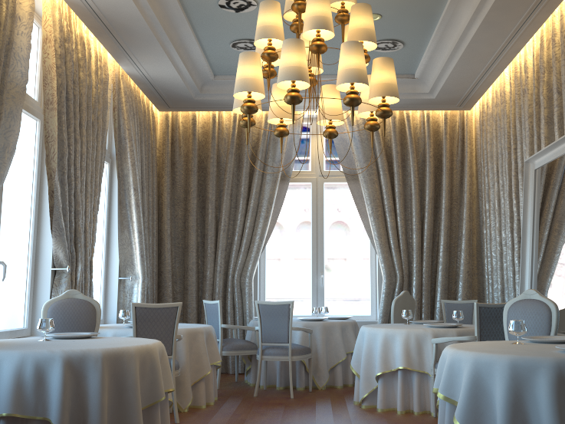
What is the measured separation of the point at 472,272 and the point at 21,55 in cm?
729

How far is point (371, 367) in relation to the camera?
7236 millimetres

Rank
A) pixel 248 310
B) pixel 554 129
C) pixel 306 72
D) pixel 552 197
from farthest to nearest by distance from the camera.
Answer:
pixel 248 310 → pixel 554 129 → pixel 552 197 → pixel 306 72

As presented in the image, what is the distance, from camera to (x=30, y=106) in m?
6.89

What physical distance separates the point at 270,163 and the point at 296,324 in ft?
9.55

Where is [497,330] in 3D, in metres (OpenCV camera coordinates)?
(2.04, 1.13, 6.44)

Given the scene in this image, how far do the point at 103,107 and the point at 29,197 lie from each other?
1.68m

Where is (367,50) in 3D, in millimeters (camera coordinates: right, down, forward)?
(726, -1380, 5733)

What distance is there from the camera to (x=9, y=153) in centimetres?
574

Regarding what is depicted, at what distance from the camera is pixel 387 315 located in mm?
10170

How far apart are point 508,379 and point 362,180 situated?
6.69 metres

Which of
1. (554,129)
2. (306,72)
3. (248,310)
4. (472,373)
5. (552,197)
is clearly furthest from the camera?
(248,310)

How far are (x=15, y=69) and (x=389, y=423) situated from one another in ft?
15.2

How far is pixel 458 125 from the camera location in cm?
1082

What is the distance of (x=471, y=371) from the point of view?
13.7 feet

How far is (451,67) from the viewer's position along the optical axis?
28.5 feet

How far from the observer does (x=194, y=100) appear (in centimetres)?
1023

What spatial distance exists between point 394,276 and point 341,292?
7006 mm

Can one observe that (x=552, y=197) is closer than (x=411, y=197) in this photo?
Yes

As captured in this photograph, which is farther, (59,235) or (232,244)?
(232,244)

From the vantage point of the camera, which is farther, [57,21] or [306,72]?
[57,21]

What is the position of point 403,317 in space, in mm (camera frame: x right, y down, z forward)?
(1399, 1211, 7855)

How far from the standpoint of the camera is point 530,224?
716 cm
